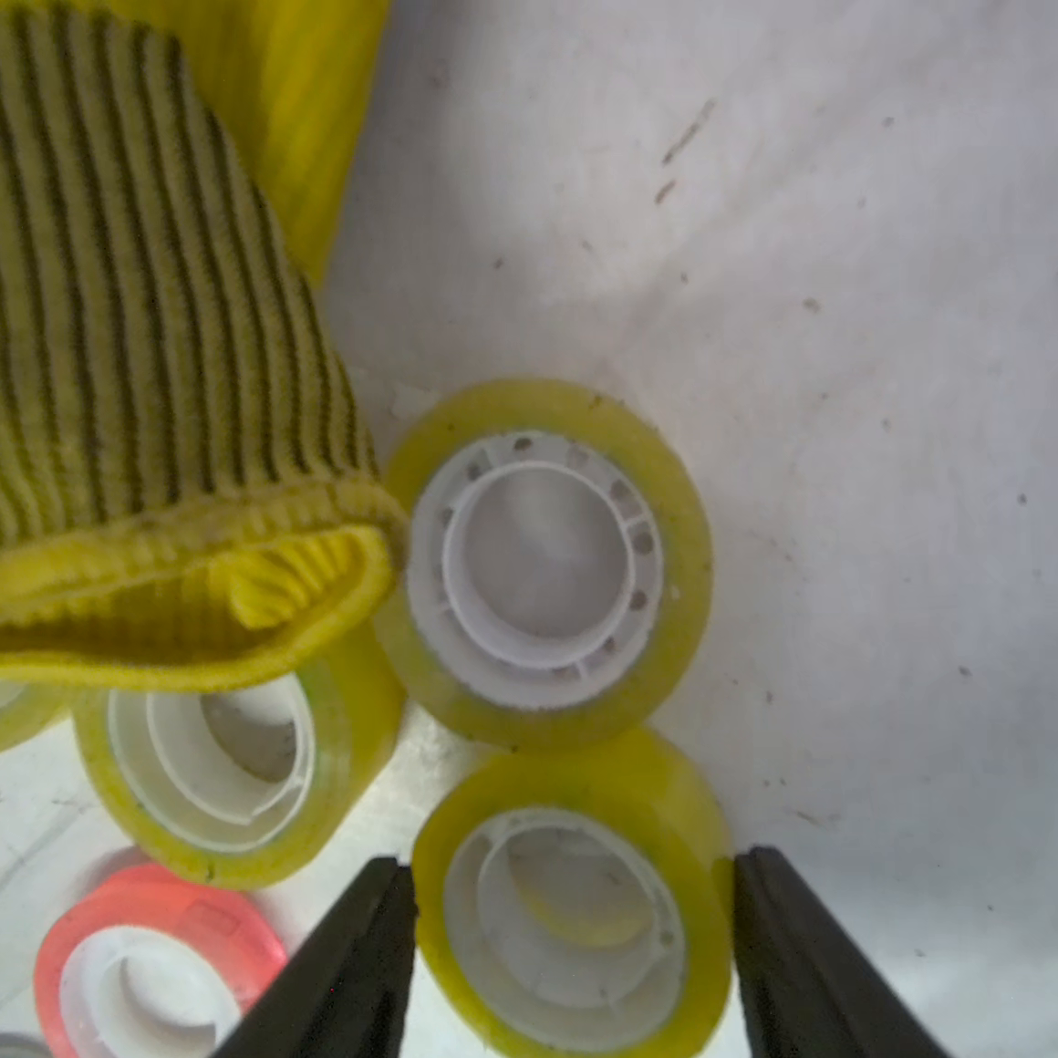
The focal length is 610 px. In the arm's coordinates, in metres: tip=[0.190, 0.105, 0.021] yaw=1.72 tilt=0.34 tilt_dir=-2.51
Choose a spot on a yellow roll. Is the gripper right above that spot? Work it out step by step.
Yellow roll: pixel (575, 993)
Going straight down, the gripper lands at: (580, 842)
Offset right in the image ≈ 0.000 m
Offset up in the image ≈ -0.017 m
Image right, in the arm's axes = (cos(yaw), sin(yaw)) = (cos(1.72), sin(1.72)) = (-0.149, 0.989)
Image up, in the arm's axes = (-sin(yaw), cos(yaw)) = (-0.989, -0.149)
Move = offset right * image right + offset up * image up = 0.000 * (-0.149, 0.989) + (-0.017) * (-0.989, -0.149) = (0.017, 0.003) m
Goal = tip + move = (0.190, 0.105) + (0.017, 0.003) = (0.207, 0.108) m
Distance to move = sqrt(0.017^2 + 0.003^2) = 0.017 m
Lined up (within 0.02 m)? 0.017 < 0.02, so yes
